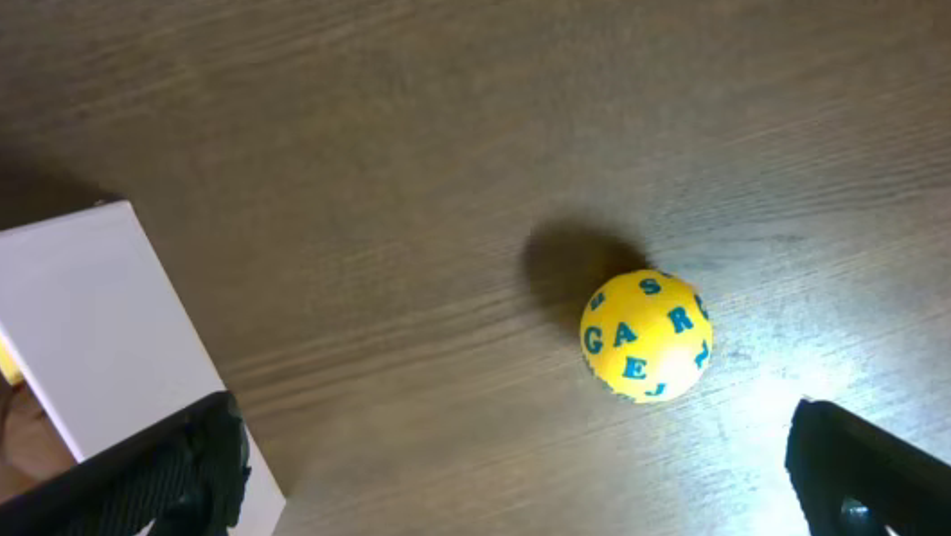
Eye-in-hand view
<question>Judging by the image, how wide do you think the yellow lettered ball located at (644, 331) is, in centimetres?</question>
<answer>6.1</answer>
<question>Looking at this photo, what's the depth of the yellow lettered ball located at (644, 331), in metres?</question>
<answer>0.265</answer>
